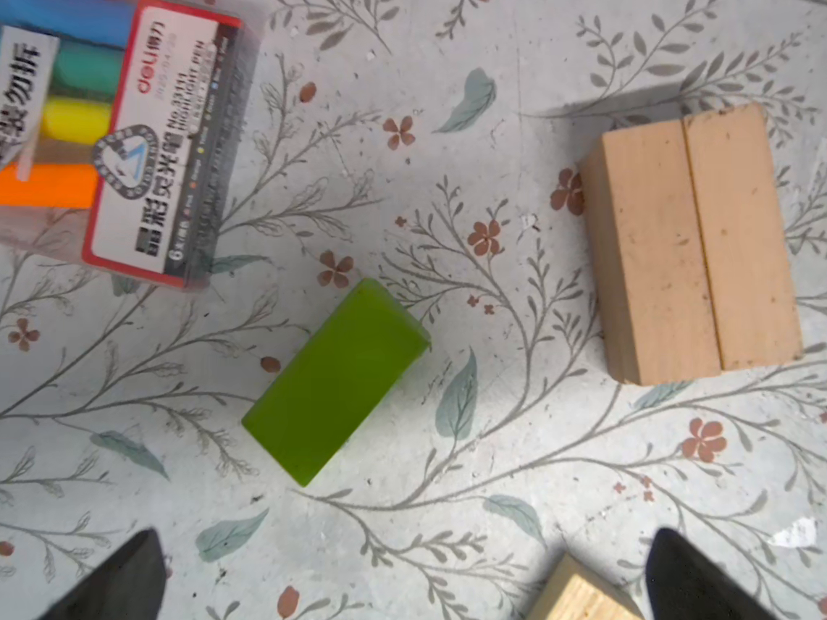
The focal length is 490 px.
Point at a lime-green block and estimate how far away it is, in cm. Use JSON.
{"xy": [367, 344], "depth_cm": 15.7}
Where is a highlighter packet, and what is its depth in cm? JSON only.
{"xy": [53, 111], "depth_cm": 17.8}
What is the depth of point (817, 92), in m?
0.18
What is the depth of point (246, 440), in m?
0.19
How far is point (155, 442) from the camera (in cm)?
19.2
